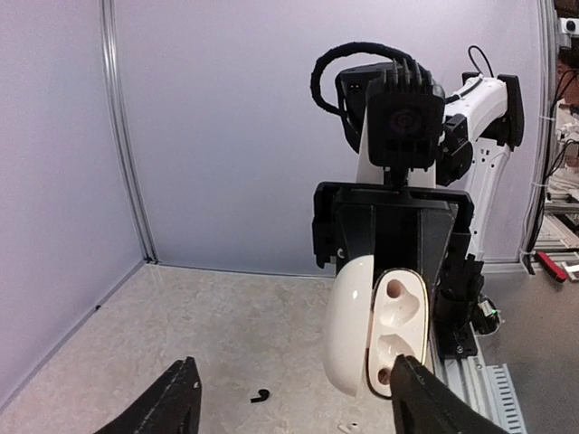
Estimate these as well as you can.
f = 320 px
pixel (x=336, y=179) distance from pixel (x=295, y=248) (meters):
0.20
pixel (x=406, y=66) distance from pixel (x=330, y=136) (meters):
0.54
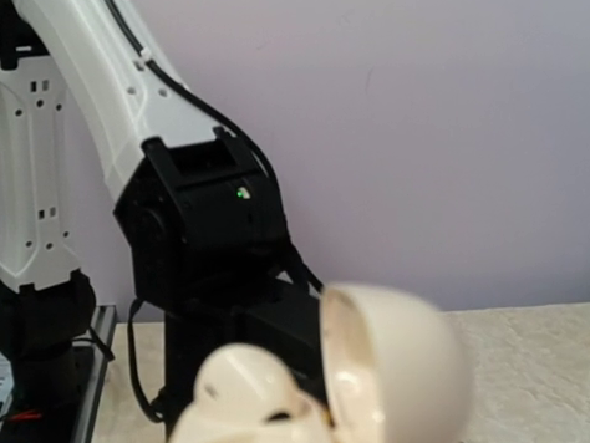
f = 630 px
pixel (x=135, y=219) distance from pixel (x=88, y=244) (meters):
0.50
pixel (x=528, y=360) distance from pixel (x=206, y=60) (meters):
0.51
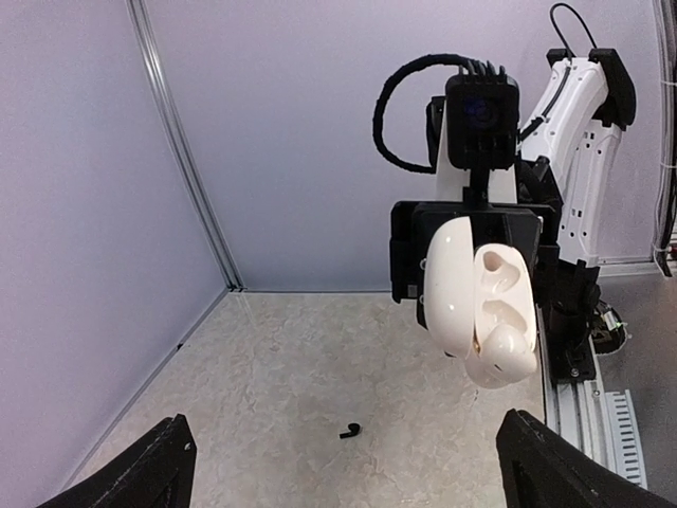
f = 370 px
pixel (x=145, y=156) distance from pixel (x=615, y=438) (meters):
0.98
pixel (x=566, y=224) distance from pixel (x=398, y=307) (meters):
0.36
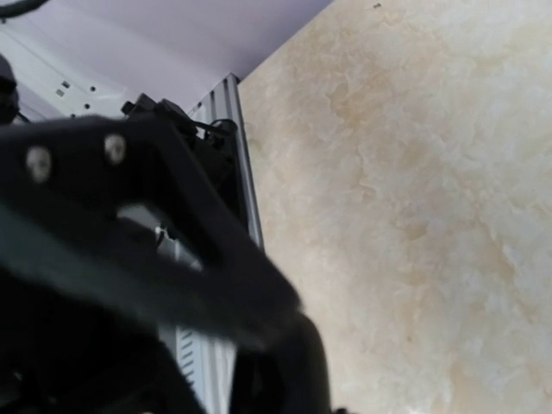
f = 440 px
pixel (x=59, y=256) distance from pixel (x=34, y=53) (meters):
0.39
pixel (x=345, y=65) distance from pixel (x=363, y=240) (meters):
0.23
